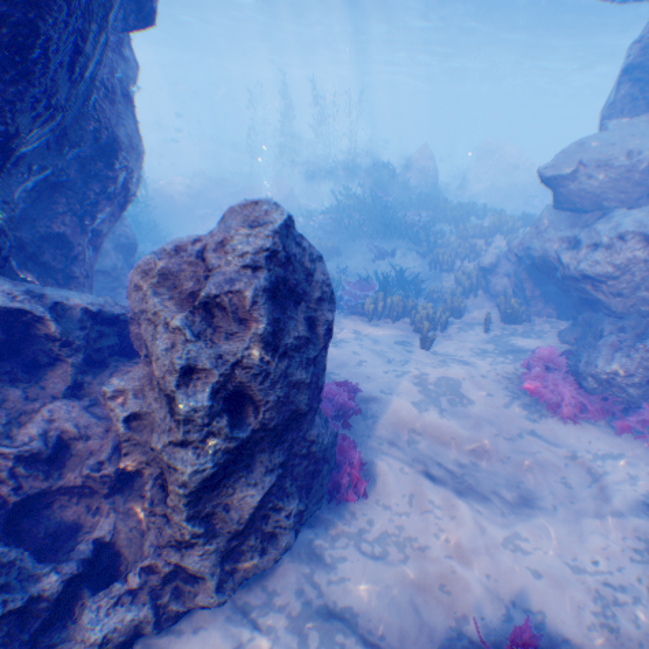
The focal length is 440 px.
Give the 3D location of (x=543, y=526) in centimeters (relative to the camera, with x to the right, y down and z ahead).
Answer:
(321, 297, 595)

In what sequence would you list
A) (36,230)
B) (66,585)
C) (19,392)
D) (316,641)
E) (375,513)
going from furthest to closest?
1. (36,230)
2. (375,513)
3. (19,392)
4. (316,641)
5. (66,585)

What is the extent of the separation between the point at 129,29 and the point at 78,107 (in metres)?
1.39

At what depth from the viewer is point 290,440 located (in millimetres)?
4751

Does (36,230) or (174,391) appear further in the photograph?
(36,230)

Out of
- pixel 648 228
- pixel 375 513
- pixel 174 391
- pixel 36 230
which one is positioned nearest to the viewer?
pixel 174 391

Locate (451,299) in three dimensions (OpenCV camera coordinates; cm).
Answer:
(402, -73, 1339)

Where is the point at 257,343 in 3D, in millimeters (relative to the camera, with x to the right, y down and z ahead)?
(-586, 188, 4055)

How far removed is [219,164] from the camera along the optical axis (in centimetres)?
4372

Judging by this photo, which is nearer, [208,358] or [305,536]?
[208,358]

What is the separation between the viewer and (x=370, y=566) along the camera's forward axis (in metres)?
5.32

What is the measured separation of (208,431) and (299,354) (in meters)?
1.19

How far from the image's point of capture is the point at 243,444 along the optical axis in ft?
13.6

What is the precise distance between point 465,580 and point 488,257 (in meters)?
9.92

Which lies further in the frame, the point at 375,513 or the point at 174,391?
the point at 375,513

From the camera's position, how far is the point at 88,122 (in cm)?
594

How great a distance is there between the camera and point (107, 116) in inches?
246

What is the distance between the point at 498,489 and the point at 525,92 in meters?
66.1

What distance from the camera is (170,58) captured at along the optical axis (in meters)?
62.6

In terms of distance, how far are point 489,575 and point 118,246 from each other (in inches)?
398

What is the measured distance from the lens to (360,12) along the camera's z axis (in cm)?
3197

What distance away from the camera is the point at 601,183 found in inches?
388

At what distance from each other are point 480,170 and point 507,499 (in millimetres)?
31442
